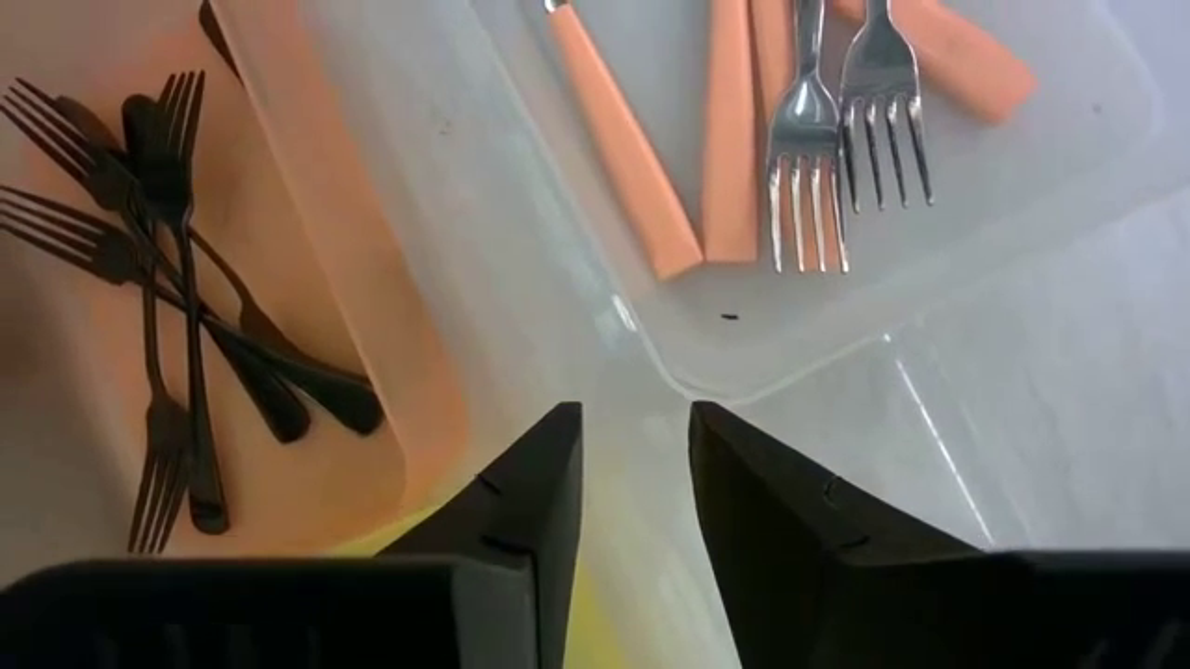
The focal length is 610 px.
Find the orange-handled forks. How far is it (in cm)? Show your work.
Location: (746, 129)
Edge pixels: (705, 131), (755, 131)
Span in the image = 755 - 705 = 50 px
Physical span ≈ 1.8 cm
Distance = focal length · physical span / span in the image = 610 · 1.8 / 50 = 22.0 cm
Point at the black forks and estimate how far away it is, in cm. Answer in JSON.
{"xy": [164, 186], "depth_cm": 27.8}
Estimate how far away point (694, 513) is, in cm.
23.1
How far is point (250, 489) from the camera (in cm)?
27.3
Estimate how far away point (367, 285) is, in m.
0.258
